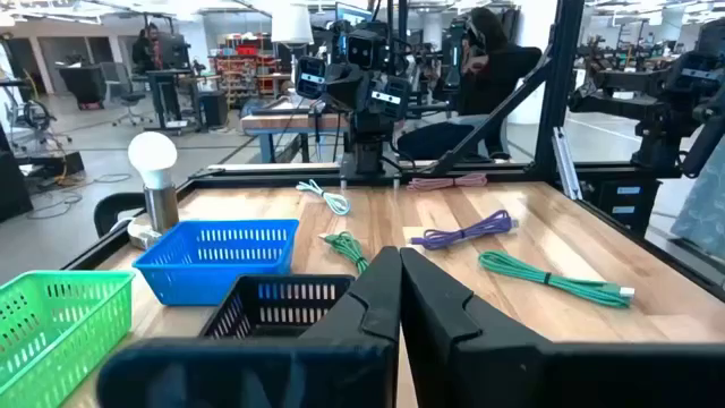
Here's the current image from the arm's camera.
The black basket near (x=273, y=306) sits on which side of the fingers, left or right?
left
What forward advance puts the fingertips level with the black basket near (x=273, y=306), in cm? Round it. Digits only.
18
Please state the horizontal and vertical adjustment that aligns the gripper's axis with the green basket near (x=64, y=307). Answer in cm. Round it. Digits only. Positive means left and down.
(31, 16)
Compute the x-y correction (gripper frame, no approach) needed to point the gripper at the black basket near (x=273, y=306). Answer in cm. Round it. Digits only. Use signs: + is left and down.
(9, 14)
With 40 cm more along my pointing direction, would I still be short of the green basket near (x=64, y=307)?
nope
